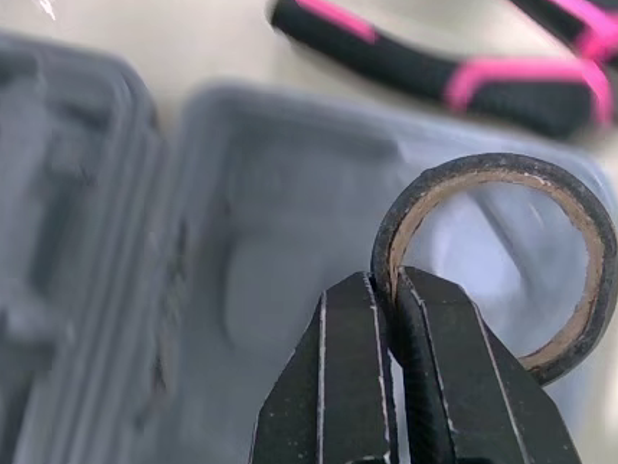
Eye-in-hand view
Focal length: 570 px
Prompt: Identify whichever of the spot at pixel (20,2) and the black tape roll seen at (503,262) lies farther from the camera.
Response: The spot at pixel (20,2)

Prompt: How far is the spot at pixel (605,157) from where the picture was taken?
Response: 15.2cm

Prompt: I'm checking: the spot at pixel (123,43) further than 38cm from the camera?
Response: No

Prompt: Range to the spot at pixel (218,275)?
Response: 15.2cm

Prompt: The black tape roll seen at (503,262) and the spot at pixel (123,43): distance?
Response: 12.7cm

